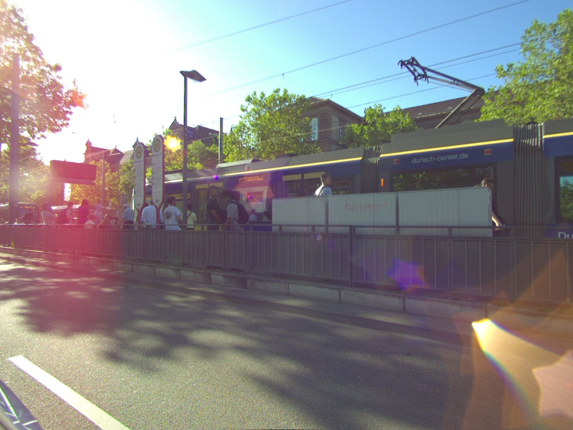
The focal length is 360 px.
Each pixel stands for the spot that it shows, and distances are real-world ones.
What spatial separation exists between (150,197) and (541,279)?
26.6 feet

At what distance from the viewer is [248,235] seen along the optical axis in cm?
683

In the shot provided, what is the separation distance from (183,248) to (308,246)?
3345mm

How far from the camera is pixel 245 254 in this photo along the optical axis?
22.5 ft

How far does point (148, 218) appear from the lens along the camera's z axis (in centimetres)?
1097

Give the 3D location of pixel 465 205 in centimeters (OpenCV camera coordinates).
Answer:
(232, -12, 465)

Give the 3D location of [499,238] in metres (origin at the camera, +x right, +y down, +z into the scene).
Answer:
(2.56, 0.27, 4.32)

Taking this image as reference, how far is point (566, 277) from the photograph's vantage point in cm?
397

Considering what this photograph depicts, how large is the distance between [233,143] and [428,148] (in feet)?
93.9

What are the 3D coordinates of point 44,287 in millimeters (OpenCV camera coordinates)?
(-5421, 1575, 7986)

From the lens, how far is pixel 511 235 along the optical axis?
426 centimetres

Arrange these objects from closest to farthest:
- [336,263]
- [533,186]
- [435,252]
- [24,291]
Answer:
[435,252] → [336,263] → [533,186] → [24,291]

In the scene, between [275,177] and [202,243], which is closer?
[202,243]

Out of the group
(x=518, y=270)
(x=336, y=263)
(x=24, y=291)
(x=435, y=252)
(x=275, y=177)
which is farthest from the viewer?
(x=275, y=177)

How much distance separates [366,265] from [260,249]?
6.90 feet

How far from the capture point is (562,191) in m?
8.47

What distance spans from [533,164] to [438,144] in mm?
1976

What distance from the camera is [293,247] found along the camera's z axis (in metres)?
6.14

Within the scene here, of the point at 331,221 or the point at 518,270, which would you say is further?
the point at 331,221

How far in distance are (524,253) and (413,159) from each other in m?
4.73

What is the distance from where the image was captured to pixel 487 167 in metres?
7.69

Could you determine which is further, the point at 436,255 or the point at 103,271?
the point at 103,271

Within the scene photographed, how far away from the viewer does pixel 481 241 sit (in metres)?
4.47
